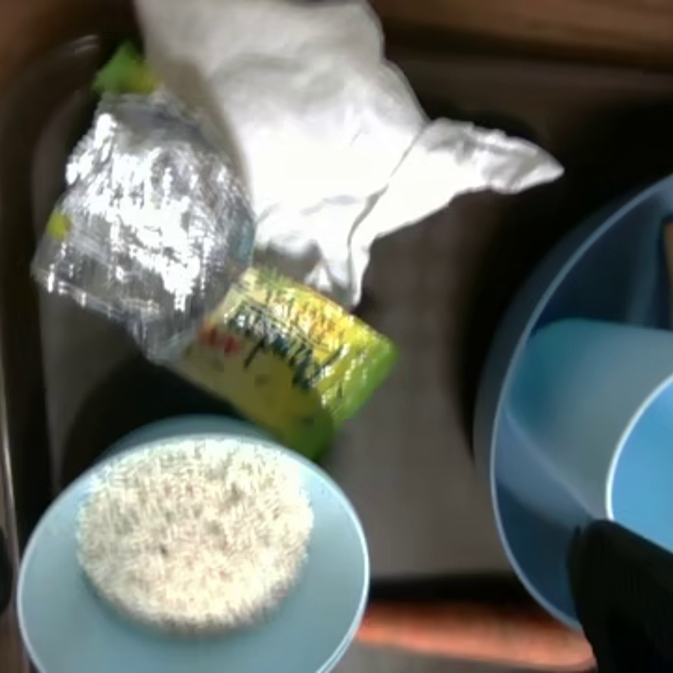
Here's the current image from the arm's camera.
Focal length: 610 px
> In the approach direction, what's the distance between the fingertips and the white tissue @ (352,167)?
0.144 metres
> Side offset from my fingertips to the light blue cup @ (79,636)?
0.078 metres to the left
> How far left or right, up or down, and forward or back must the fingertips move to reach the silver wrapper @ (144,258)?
0.049 metres to the left; 0.005 metres up; 0.126 metres forward
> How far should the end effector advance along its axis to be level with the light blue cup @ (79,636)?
0.082 metres
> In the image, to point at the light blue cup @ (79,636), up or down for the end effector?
down
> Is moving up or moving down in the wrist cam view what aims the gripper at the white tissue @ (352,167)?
up
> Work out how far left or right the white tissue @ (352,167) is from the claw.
0.022 metres to the right
